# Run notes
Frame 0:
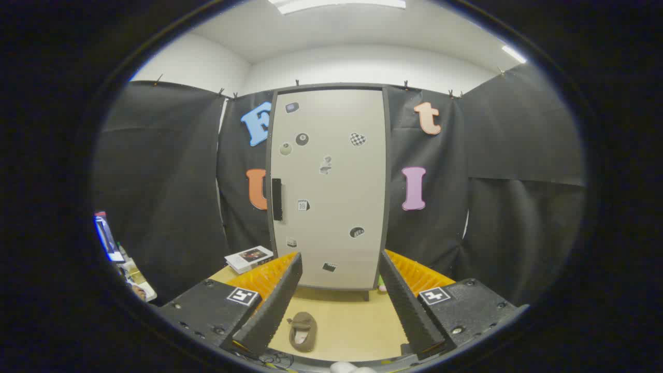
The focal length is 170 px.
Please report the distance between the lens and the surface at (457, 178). About 885 millimetres
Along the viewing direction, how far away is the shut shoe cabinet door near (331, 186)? About 435 millimetres
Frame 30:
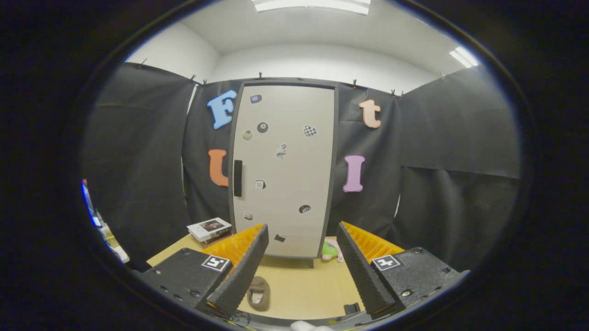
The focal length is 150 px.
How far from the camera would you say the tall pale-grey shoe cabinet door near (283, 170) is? About 454 millimetres
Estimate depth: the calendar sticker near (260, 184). About 457 millimetres
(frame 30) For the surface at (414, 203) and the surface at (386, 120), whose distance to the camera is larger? The surface at (386, 120)
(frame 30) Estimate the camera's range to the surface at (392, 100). About 965 millimetres
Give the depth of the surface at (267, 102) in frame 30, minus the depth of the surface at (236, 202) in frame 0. -613 millimetres
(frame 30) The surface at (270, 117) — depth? About 441 millimetres
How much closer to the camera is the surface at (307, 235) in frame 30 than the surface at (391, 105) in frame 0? 476 millimetres
